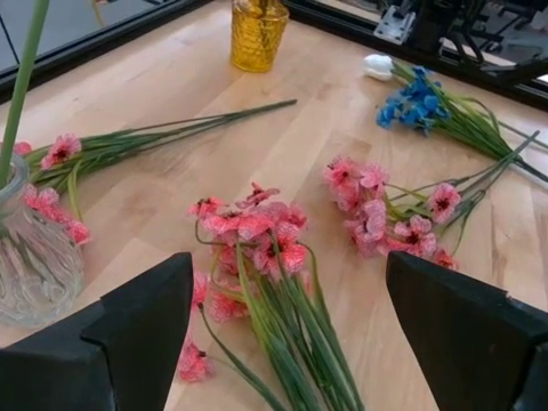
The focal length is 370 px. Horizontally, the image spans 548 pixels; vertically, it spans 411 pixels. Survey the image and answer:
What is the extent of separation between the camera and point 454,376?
7.8 cm

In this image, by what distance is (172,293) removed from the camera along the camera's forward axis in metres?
0.089

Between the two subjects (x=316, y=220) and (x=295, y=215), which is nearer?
(x=295, y=215)

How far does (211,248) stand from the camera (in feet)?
0.887

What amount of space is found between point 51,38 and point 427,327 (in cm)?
261.4

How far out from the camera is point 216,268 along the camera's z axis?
274 mm

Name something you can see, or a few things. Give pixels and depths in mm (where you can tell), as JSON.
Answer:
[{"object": "clear vase", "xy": [6, 247]}, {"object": "yellow vase", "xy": [259, 32], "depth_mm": 465}]

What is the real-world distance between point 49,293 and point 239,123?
271mm

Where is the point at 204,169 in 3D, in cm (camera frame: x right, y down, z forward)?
(-6.6, -3.4, 34.9)

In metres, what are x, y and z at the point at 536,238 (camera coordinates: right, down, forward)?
(0.263, 0.033, 0.384)

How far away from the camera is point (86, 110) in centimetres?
37.3

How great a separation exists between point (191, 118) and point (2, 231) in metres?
0.259

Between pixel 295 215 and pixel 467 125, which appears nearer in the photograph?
pixel 295 215

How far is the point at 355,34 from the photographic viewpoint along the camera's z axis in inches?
25.17

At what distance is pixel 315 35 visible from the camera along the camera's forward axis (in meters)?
0.628

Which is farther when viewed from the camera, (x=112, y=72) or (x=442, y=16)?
(x=442, y=16)

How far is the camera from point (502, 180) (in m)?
0.442

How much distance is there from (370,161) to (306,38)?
307 mm
